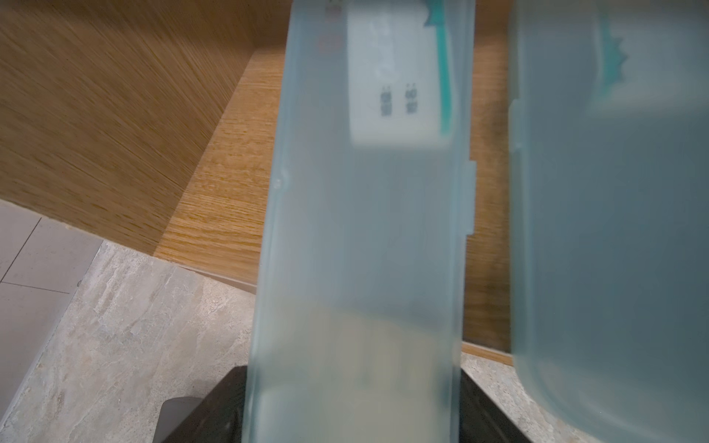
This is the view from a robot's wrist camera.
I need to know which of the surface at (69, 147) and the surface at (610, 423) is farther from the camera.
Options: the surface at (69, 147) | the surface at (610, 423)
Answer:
the surface at (69, 147)
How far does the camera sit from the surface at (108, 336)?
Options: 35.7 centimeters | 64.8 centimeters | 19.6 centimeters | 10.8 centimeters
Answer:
35.7 centimeters
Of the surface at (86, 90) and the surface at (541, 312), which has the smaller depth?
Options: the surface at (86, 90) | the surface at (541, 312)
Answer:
the surface at (541, 312)
